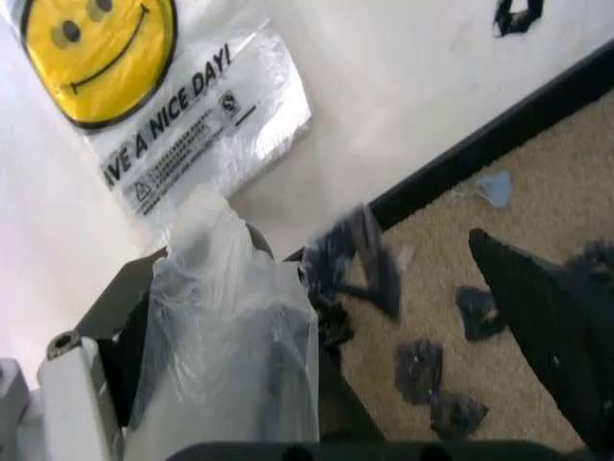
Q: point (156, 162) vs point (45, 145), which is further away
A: The more distant is point (45, 145).
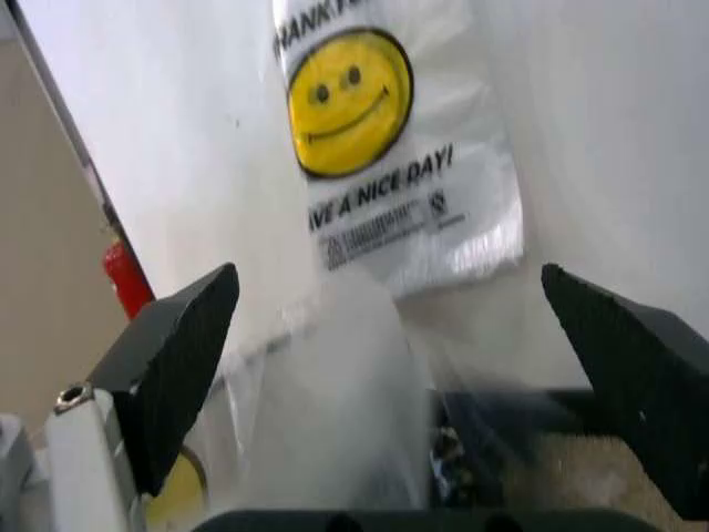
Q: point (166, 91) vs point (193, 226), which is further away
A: The more distant is point (193, 226).
